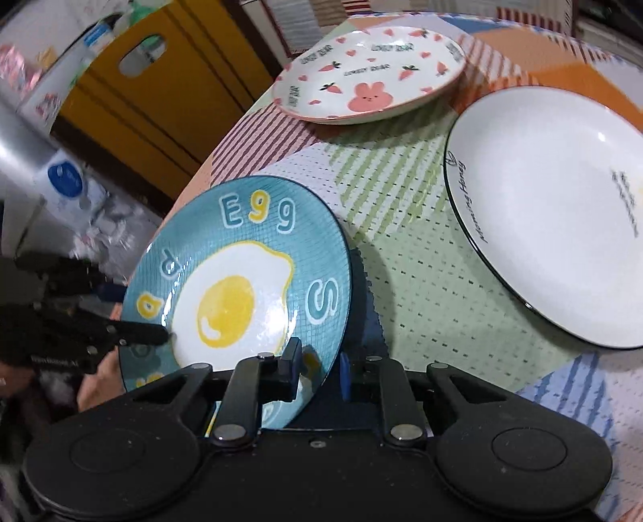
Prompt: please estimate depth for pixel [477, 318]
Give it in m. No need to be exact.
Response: 0.15

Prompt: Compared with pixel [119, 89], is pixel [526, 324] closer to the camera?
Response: yes

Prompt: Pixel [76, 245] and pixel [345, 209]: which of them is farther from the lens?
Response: pixel [76, 245]

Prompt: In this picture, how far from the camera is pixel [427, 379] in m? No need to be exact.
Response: 0.09

